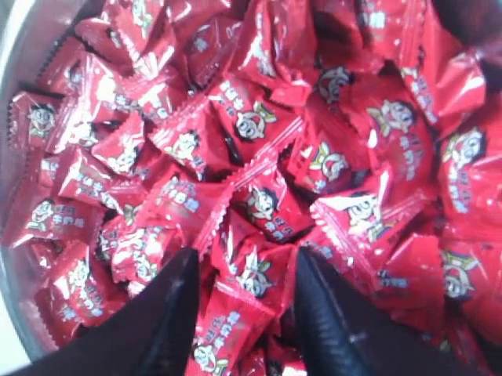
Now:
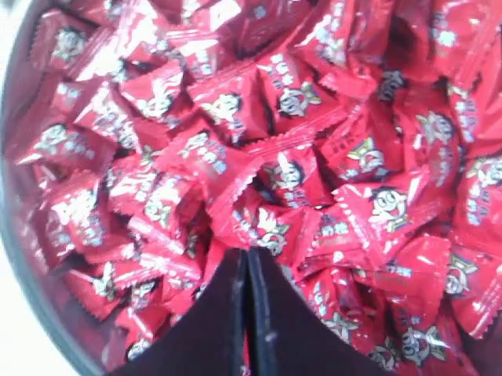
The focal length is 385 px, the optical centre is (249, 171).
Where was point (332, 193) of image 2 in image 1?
[309, 210]
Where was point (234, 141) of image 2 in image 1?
[200, 178]
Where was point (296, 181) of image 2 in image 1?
[271, 208]
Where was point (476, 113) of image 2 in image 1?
[429, 90]
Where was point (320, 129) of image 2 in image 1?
[284, 146]
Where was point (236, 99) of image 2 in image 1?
[193, 136]
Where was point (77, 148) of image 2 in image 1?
[64, 220]
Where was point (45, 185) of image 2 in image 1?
[45, 263]
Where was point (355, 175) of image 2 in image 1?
[325, 186]
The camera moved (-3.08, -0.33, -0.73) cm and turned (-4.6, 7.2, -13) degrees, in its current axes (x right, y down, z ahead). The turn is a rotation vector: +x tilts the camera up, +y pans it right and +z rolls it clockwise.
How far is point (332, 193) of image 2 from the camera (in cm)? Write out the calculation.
Same point in image 1: (309, 210)
Lens distortion: small
Corrected for the turn = (309, 210) rotated by (4.6, -7.2, 13) degrees = (254, 186)
Shift in x = 254 - 332 = -78 px
Pixels from centre = 254 - 249 = 5 px
Depth = (focal length * move right - pixels from centre * move ahead) / shift = (385 * (-3.08) - 5 * (-0.73)) / (-78) = (-1185.8 - (-3.65)) / (-78) = -1182.15 / (-78) = 15.2 cm
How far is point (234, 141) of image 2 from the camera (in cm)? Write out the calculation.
Same point in image 1: (200, 178)
Lens distortion: small
Corrected for the turn = (200, 178) rotated by (4.6, -7.2, 13) degrees = (153, 130)
Shift in x = 153 - 234 = -81 px
Pixels from centre = 153 - 249 = -96 px
Depth = (focal length * move right - pixels from centre * move ahead) / shift = (385 * (-3.08) - (-96) * (-0.73)) / (-81) = (-1185.8 - 70.08) / (-81) = -1255.88 / (-81) = 15.5 cm
